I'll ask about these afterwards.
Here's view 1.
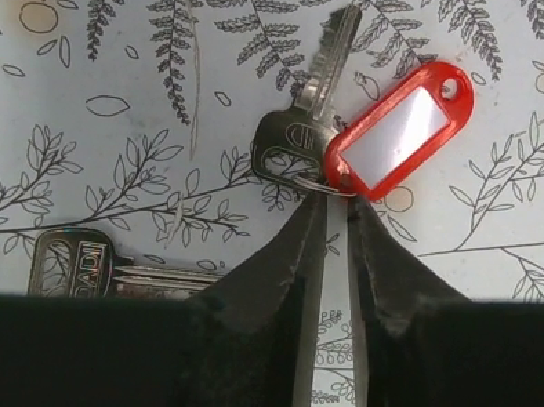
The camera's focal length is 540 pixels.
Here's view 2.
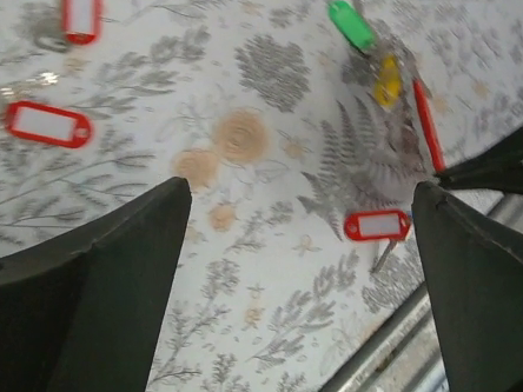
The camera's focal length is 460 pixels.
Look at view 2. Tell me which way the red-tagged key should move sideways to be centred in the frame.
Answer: right
